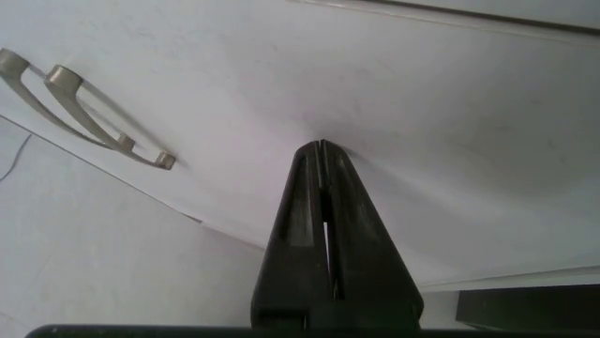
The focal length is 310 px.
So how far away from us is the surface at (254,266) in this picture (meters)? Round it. 0.85 meters
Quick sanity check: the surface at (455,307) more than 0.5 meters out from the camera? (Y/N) Y
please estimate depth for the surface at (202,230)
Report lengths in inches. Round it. 37 inches
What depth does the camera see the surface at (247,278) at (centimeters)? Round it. 85 centimeters
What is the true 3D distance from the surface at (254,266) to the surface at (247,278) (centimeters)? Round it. 4 centimeters
